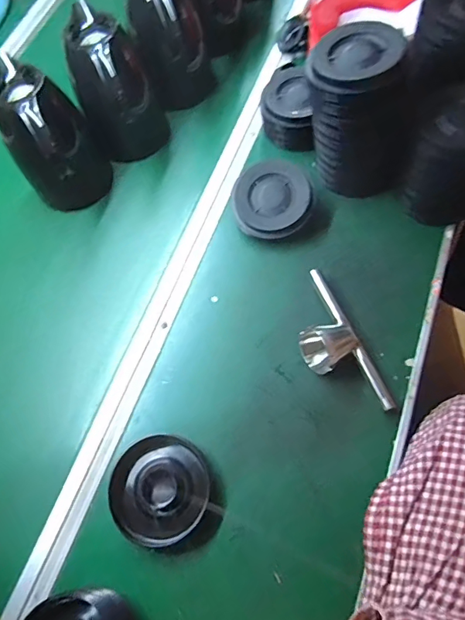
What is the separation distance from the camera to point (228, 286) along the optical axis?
64.8 centimetres

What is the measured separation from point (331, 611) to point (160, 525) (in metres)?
0.207

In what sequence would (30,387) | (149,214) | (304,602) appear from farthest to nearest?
(149,214) > (30,387) > (304,602)

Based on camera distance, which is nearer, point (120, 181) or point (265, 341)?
point (265, 341)

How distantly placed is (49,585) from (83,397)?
0.742ft

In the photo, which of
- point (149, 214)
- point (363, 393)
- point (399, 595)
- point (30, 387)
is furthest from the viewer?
point (149, 214)

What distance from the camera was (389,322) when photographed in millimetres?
619

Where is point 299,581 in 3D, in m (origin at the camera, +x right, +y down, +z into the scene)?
(0.073, 0.299, 0.506)

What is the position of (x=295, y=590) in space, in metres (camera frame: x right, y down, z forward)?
(0.068, 0.307, 0.503)

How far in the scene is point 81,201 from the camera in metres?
0.722

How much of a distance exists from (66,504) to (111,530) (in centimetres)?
7.4

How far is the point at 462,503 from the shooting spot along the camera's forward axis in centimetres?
45.6

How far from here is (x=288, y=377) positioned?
1.938 ft

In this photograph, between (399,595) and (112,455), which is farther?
(112,455)

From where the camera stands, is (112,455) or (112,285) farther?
(112,285)

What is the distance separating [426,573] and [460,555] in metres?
0.036

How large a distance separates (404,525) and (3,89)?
2.337 feet

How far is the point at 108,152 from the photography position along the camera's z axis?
72.2 cm

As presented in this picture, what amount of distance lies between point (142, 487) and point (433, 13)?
0.691 metres

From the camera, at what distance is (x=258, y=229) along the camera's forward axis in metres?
0.655

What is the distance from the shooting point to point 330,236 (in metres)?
0.661

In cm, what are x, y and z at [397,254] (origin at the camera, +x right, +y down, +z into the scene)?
(23.7, -8.1, 65.6)

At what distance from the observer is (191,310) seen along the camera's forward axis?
2.093 feet
